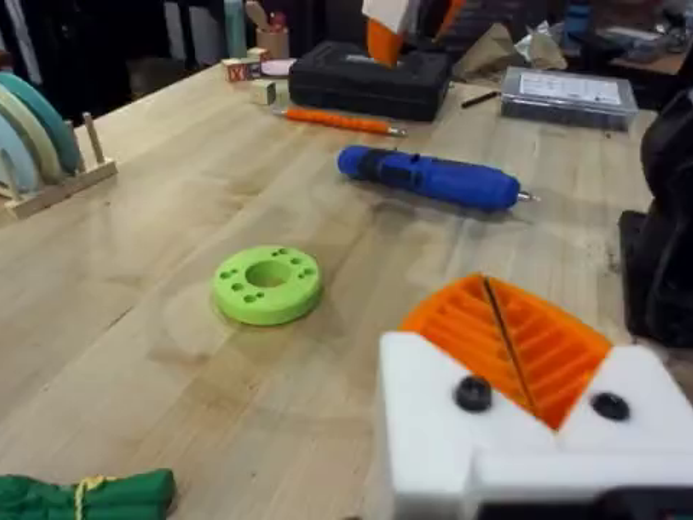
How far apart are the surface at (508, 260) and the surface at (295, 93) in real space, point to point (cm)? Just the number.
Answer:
46.8
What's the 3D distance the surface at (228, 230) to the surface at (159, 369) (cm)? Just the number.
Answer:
18.5
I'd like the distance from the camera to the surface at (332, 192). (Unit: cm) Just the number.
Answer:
59.7
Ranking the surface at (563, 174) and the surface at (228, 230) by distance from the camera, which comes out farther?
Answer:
surface at (563, 174)
